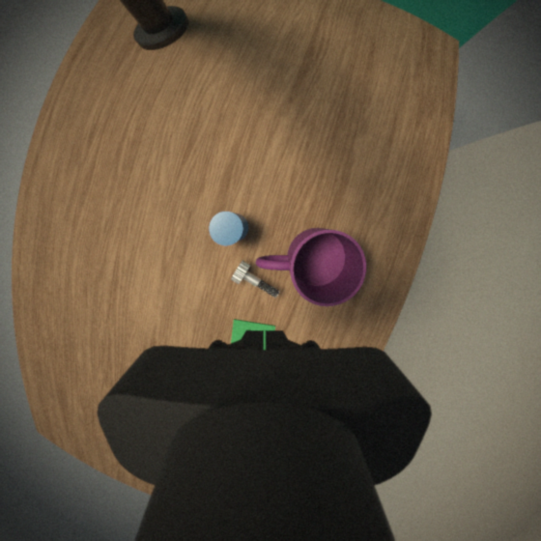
Estimate the camera's range to the spot at pixel column 298, row 110. In centimeters, please. No need to be exact.
Roughly 30 cm.
The bolt near column 252, row 279 and the cylinder near column 228, row 228: which one is nearer to the camera?
It looks like the cylinder is nearer.
What's the spatial distance between the mug near column 322, row 266 and the cylinder near column 228, row 228 (centimeters)? No need to be exact.
Best guess: 13 cm.
Which has the lower depth value, the spot at pixel column 468, row 100 or the mug near column 322, row 266?
The mug near column 322, row 266 is in front.
Please tell me the depth of the spot at pixel column 213, row 327 as seen from the camera. In centimeters, please. No need to be exact.
The depth is 36 cm.
